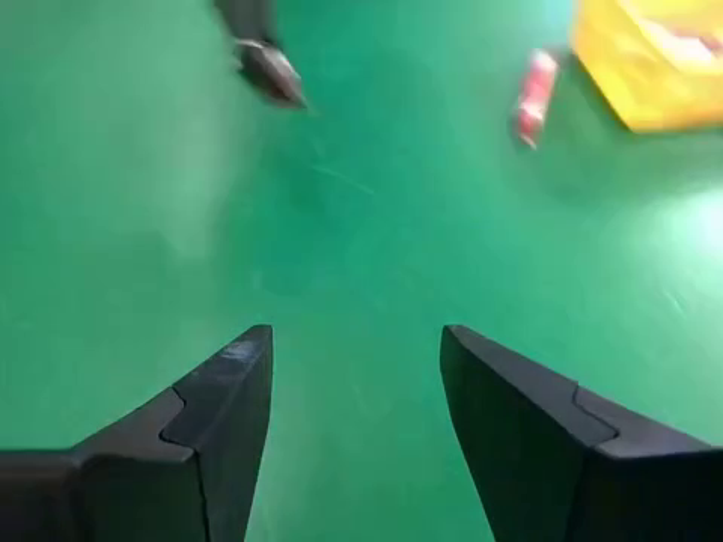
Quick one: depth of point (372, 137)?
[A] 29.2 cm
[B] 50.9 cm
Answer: [A] 29.2 cm
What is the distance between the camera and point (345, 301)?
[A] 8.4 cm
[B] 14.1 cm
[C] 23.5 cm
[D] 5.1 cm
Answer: [C] 23.5 cm
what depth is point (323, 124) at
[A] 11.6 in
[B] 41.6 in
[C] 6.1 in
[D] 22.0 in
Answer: [A] 11.6 in
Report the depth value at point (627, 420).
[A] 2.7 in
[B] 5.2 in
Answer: [A] 2.7 in
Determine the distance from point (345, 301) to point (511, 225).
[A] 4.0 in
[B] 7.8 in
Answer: [A] 4.0 in
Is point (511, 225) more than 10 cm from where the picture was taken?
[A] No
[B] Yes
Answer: [B] Yes
